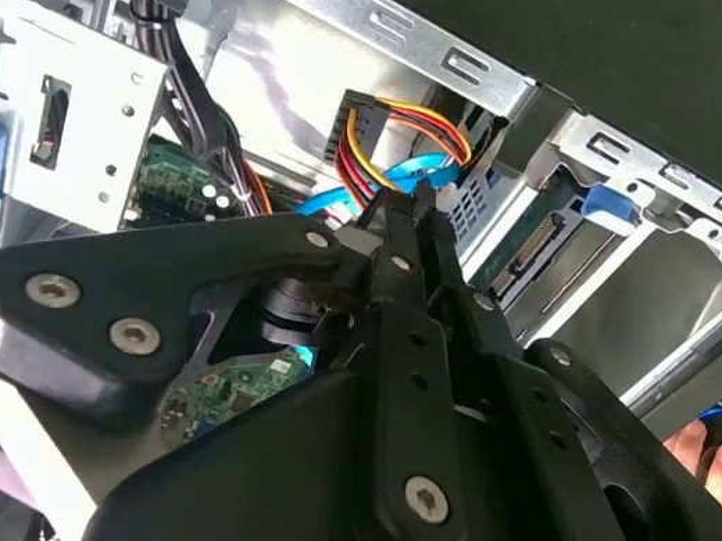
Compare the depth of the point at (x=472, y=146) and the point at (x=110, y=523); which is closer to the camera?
the point at (x=110, y=523)

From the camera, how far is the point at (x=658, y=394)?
about 20.5 cm

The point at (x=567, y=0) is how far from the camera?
about 12.1 cm

